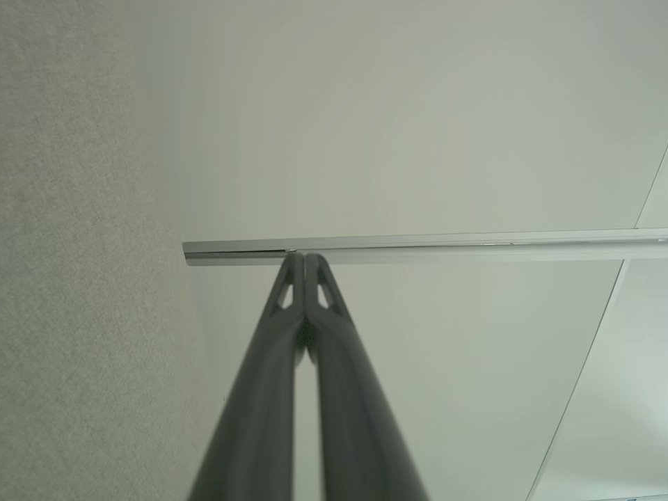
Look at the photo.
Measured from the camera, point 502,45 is 58.8 cm away.
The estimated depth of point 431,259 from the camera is 75.4 cm.
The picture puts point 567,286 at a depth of 79.6 cm.
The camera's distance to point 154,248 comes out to 31.6 cm.
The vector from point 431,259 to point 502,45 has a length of 41.7 cm.
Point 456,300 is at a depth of 80.9 cm.
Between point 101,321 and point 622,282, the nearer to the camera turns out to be point 101,321.
